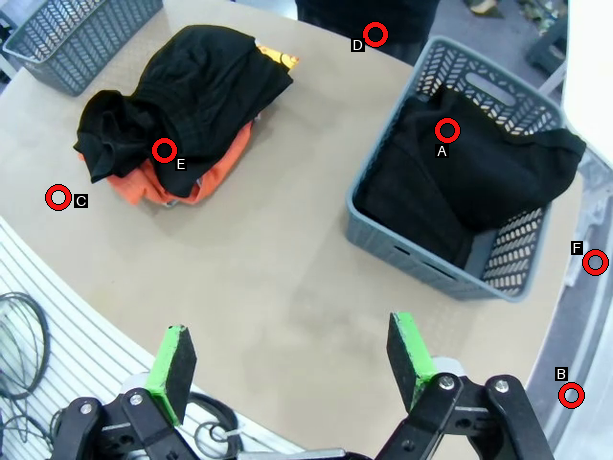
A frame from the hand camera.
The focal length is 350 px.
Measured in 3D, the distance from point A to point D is 17 inches.
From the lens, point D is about 26 inches away.
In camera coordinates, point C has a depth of 19 inches.
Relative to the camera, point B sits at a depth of 47 inches.
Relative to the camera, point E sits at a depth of 16 inches.
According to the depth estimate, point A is 15 inches from the camera.
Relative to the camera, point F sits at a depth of 53 inches.
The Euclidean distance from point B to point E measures 73 inches.
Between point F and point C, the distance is 83 inches.
